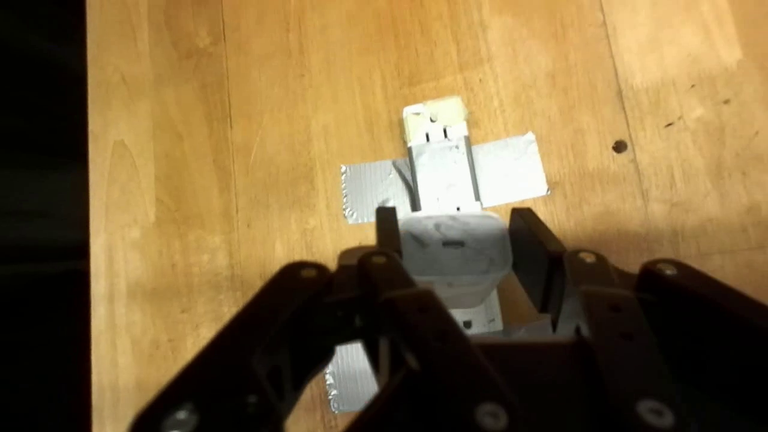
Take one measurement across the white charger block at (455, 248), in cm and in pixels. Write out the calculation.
Real span ≈ 3.9 cm
Edges: (455, 213), (455, 308)
Apparent span = 308 - 213 = 95 px
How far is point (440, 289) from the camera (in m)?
0.162
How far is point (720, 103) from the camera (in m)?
0.297
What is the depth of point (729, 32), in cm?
30.2
